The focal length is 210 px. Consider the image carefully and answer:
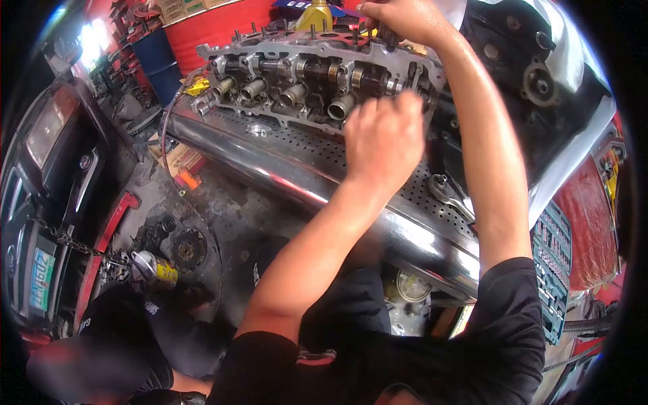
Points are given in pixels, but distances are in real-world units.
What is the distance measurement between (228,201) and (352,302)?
2.678 ft

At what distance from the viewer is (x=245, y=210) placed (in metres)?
1.030

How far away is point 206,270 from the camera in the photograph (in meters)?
0.863

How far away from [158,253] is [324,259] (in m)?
1.095

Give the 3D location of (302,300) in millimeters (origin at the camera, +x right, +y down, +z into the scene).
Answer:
(-16, 121, 258)

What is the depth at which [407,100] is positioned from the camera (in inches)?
7.04

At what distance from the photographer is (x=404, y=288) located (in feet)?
2.199

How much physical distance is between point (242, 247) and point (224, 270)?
0.473ft

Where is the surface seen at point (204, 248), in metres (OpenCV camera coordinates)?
(-0.539, 0.192, 0.899)

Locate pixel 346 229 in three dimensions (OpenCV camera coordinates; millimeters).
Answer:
(36, 23, 235)

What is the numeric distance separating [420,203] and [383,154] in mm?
183

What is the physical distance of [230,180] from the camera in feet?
2.855

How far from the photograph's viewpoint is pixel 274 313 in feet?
0.812

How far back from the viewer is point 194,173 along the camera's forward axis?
1110 millimetres

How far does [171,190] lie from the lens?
3.603 ft

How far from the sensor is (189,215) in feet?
3.305
